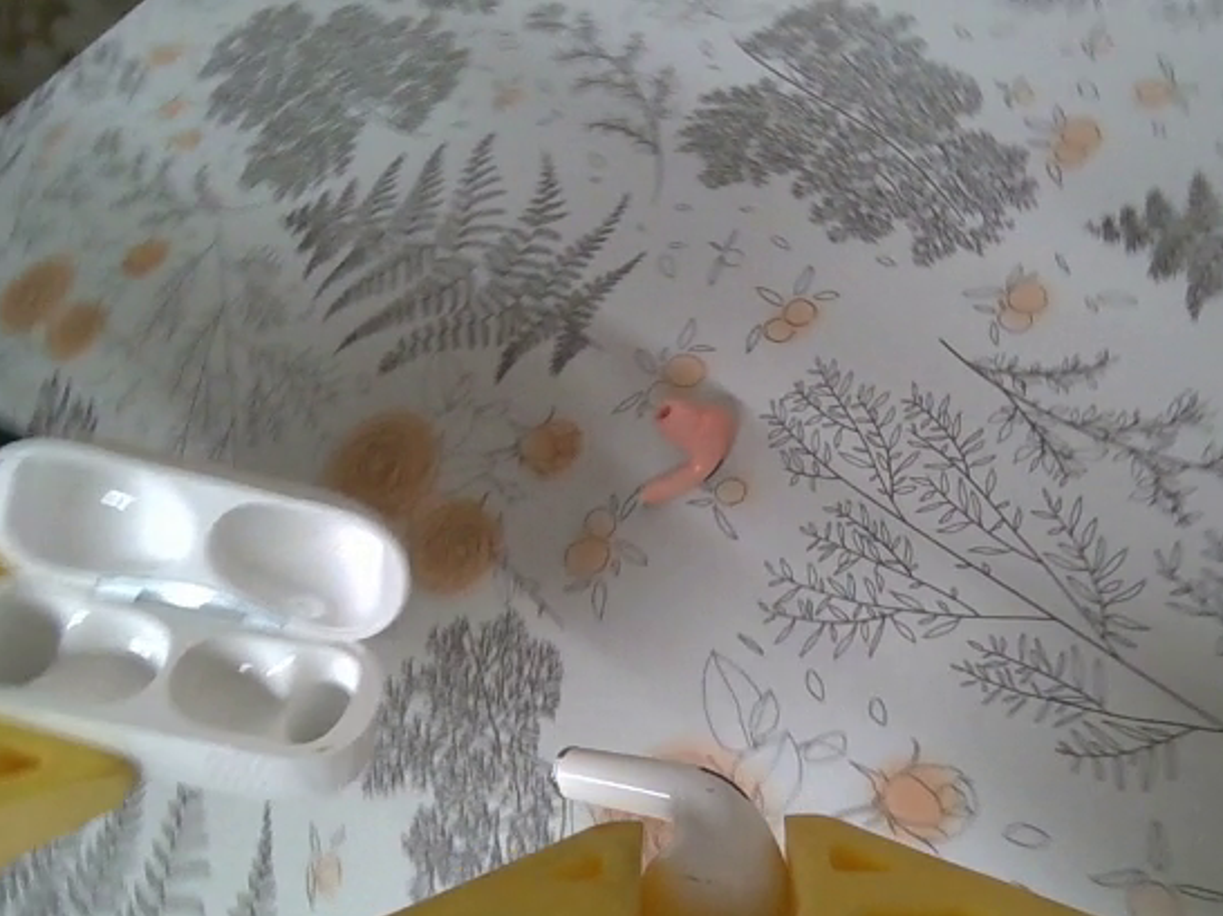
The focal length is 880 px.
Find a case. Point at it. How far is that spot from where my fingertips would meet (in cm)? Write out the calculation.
Where the fingertips would meet: pixel (714, 863), depth ≈ 9.3 cm
Case: pixel (182, 614), depth ≈ 13.1 cm
Forward = object depth − fingertip depth = 13.1 − 9.3 = 3.8 cm
Right of the fingertips ≈ -8.0 cm
Down from the fingertips ≈ -2.3 cm
Distance = √(forward² + right² + down²) = √(3.8² + (-8.0)² + (-2.3)²) = 9.2 cm
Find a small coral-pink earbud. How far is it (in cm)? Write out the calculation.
Position in the image: (699, 428)
Edge pixels: (684, 491), (700, 403)
Apparent span = √((700 − 684)² + (491 − 403)²) = 89 px
Actual span ≈ 2.4 cm
Depth = focal length × actual span / apparent span = 880 × 2.4 / 89 = 23.7 cm
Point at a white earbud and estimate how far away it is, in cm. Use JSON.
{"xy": [713, 890], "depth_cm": 8.5}
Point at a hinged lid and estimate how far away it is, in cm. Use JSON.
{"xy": [92, 518], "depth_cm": 12.7}
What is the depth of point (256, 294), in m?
0.321
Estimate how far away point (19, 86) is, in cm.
49.7
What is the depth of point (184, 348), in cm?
32.0
